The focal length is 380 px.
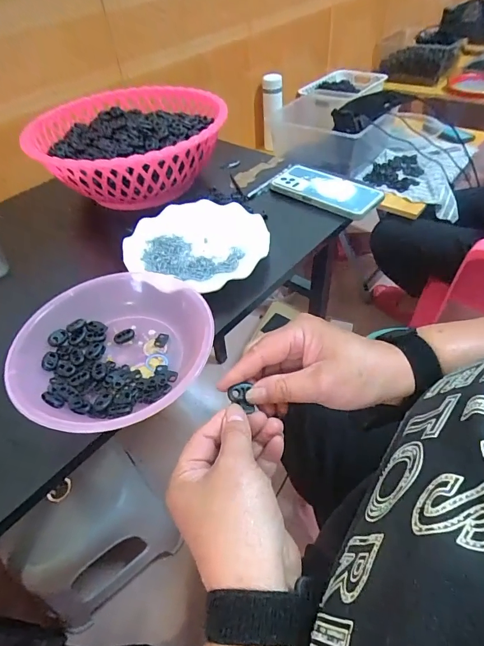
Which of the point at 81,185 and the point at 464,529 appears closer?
the point at 464,529

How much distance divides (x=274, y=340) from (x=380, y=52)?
5.832 feet

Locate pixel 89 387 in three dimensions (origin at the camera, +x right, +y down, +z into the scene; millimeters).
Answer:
(-146, 62, 366)

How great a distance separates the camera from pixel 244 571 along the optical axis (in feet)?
0.646

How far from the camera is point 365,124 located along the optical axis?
100.4 centimetres

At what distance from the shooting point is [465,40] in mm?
1596

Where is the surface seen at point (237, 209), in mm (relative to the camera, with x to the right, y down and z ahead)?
(-7, -159, 536)

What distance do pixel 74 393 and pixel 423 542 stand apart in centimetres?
31.2

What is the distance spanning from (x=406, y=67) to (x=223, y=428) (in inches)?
69.75

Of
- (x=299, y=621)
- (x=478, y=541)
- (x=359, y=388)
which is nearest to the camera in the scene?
(x=478, y=541)

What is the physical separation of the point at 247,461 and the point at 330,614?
0.086 metres

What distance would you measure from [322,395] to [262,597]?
0.127 meters

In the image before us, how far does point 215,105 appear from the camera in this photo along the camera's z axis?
599 mm

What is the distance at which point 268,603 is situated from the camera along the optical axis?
0.192 m

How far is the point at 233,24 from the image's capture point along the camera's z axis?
3.276 ft

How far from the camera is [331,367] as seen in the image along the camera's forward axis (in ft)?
0.895

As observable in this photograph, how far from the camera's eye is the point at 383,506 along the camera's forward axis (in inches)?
7.58

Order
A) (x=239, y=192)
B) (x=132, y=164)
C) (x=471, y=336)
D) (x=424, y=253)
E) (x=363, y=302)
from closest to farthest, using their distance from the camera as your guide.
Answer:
(x=471, y=336) < (x=132, y=164) < (x=239, y=192) < (x=424, y=253) < (x=363, y=302)

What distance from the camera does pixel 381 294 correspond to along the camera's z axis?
1379 mm

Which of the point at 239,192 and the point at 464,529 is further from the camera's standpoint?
the point at 239,192

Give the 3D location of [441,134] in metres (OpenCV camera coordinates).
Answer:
(0.607, -0.572, 1.160)

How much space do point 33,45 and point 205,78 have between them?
49.4 cm

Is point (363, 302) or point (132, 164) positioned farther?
point (363, 302)
